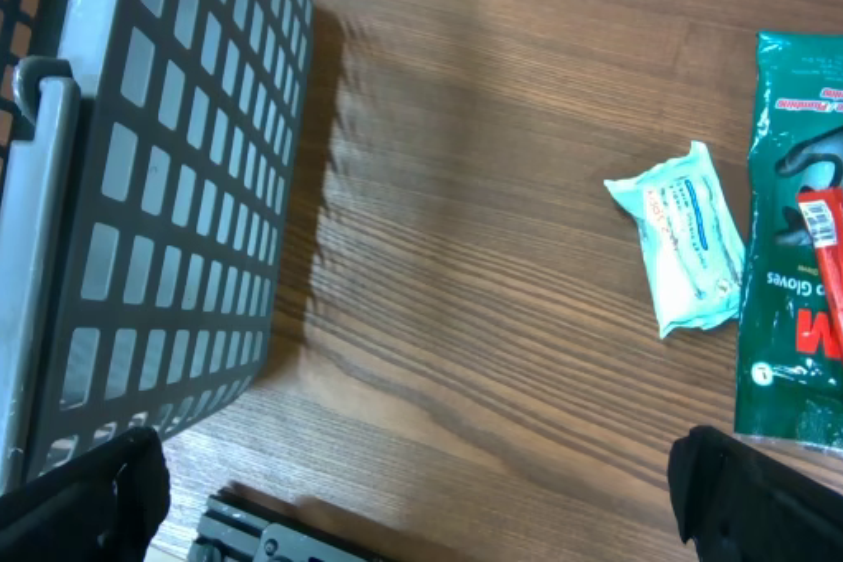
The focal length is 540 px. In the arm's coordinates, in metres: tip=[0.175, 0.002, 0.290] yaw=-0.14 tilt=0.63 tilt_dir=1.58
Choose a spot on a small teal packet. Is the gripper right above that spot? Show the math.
Small teal packet: pixel (673, 200)
Going straight down, the gripper lands at: (469, 379)
Error right in the picture: about 0.139 m
Error up in the picture: about 0.124 m
Picture right, in the arm's axes = (cos(yaw), sin(yaw)) = (cos(-0.14), sin(-0.14)) = (0.990, -0.140)
Picture up, in the arm's axes = (-sin(yaw), cos(yaw)) = (0.140, 0.990)
Move = error right * picture right + error up * picture up = 0.139 * (0.990, -0.140) + 0.124 * (0.140, 0.990) = (0.155, 0.103) m
New position = tip + move = (0.175, 0.002) + (0.155, 0.103) = (0.330, 0.105) m
Length of the move = sqrt(0.155^2 + 0.103^2) = 0.186 m
Lined up (within 0.02 m)? 0.186 >= 0.02, so no
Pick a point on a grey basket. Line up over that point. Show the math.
Grey basket: pixel (126, 305)
Going straight down, the gripper lands at: (469, 379)
Error right in the picture: about -0.124 m
Error up in the picture: about 0.035 m
Picture right, in the arm's axes = (cos(yaw), sin(yaw)) = (cos(-0.14), sin(-0.14)) = (0.990, -0.140)
Picture up, in the arm's axes = (-sin(yaw), cos(yaw)) = (0.140, 0.990)
Move = error right * picture right + error up * picture up = -0.124 * (0.990, -0.140) + 0.035 * (0.140, 0.990) = (-0.118, 0.052) m
New position = tip + move = (0.175, 0.002) + (-0.118, 0.052) = (0.057, 0.054) m
Length of the move = sqrt((-0.118)^2 + 0.052^2) = 0.129 m
Lined up before the move (within 0.02 m)? 0.129 >= 0.02, so no
